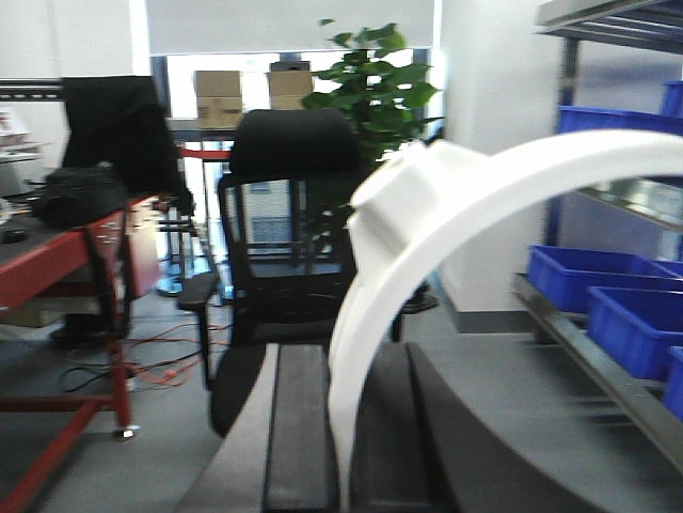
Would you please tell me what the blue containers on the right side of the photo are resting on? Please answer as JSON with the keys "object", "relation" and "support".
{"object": "blue containers", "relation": "on", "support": "metal shelving"}

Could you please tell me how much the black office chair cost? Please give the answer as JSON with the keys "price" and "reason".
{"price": null, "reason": "I'm afraid the chair's price can't be told from the photo."}

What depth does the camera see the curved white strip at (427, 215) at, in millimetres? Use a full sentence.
From the lens, the curved white strip at (427, 215) is about 81 mm away.

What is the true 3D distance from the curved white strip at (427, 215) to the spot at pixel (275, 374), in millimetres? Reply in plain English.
Straight-line distance, the curved white strip at (427, 215) to the spot at pixel (275, 374): 39 mm.

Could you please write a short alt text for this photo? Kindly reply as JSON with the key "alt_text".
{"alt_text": "A workshop-like room with an office chair, a red-framed workbench, a leafy plant and storage shelving, seen past a curved white strip close to the camera."}

